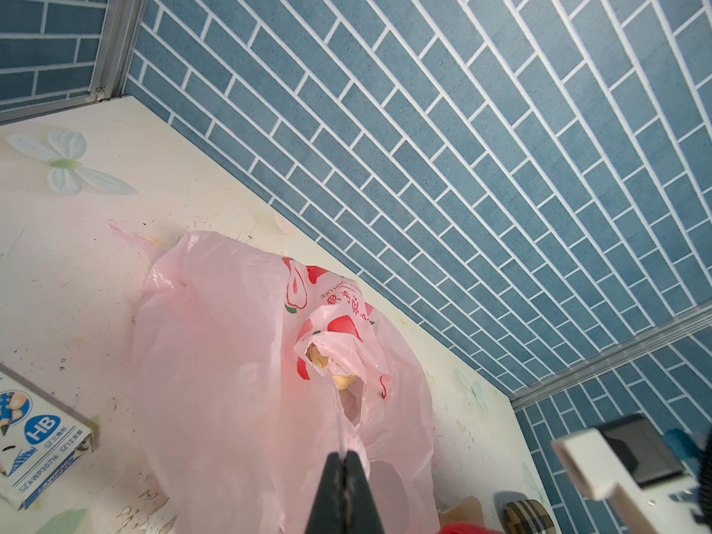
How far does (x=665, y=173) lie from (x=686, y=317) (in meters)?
0.383

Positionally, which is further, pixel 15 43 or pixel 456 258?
pixel 456 258

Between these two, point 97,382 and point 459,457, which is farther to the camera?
point 459,457

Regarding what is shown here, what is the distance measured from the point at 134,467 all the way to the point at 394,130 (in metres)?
0.547

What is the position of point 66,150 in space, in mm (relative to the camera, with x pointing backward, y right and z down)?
(-351, -347, -130)

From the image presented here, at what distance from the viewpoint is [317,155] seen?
57.4cm

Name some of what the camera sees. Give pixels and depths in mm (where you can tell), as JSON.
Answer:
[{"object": "plastic bag", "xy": [225, 370]}, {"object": "pencil box", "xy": [4, 416], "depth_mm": 179}]

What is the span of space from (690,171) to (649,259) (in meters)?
0.177

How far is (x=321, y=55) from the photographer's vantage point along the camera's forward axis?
49.2 cm

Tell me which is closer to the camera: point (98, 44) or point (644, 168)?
point (98, 44)

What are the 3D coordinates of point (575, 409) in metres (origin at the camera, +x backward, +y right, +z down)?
(-0.823, 0.597, 0.366)

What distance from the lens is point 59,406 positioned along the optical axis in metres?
0.210

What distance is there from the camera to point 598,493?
13.6 centimetres

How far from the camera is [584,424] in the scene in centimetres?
79.0

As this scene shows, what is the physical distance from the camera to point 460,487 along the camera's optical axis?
0.481m

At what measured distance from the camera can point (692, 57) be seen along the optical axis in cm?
47.4

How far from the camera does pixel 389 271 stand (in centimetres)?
70.1

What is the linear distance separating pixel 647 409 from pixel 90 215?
3.675 feet
